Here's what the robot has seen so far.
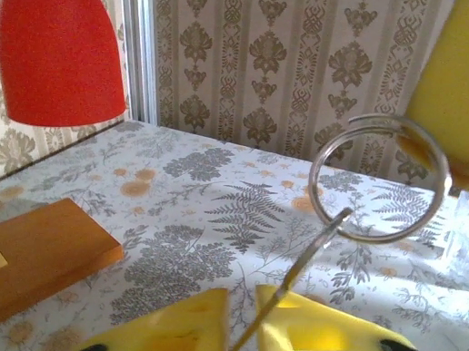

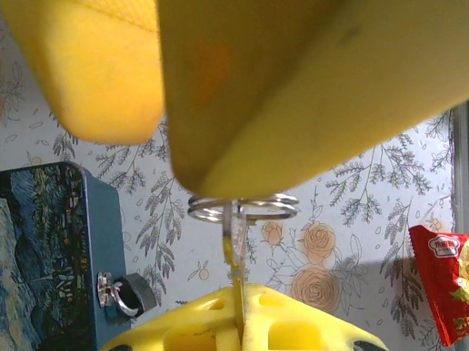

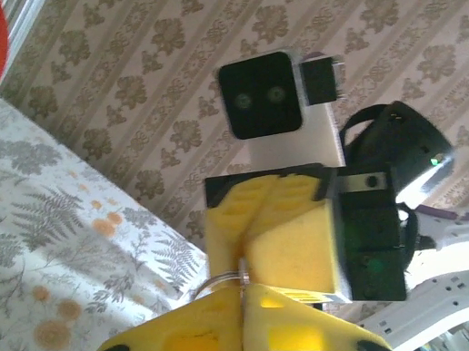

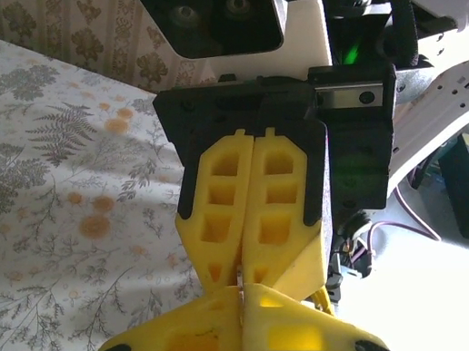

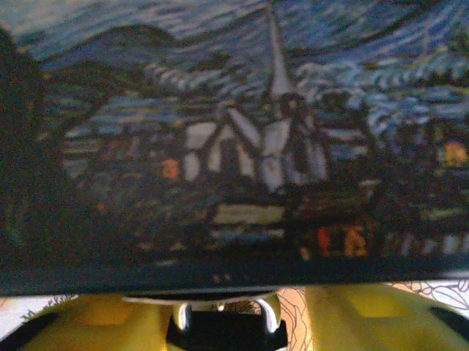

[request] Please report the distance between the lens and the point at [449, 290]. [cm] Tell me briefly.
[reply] 9.9 cm or so.
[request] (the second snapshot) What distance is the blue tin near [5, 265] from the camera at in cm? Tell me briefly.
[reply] Around 22.1 cm.
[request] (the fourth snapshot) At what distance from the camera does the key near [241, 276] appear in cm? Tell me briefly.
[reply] It's about 11.2 cm away.
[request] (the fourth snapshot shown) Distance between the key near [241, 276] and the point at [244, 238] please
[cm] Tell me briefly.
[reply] It's about 1.2 cm.
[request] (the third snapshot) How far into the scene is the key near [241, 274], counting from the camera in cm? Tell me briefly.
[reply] 11.0 cm or so.
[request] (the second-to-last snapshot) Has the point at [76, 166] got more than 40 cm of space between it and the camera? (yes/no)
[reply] Yes.
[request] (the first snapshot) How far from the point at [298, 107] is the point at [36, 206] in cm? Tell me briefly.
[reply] That's roughly 44.2 cm.
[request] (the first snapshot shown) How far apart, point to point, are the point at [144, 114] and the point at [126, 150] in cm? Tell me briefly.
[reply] My estimate is 16.7 cm.
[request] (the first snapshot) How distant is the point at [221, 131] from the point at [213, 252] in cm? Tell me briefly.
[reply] It's about 37.3 cm.
